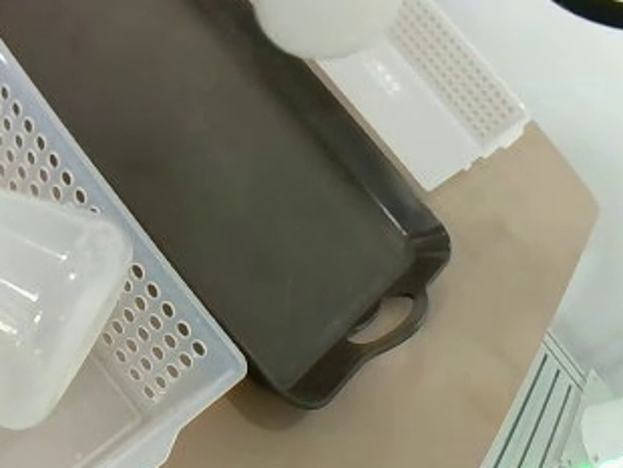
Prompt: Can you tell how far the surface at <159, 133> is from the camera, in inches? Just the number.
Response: 19.9

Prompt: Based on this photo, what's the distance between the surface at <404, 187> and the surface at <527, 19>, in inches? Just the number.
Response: 45.3

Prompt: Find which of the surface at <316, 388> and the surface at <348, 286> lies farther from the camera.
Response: surface at <348, 286>

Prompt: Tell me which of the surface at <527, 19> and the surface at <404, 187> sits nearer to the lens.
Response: surface at <404, 187>

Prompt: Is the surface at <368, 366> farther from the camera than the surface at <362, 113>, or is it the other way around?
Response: surface at <362, 113>

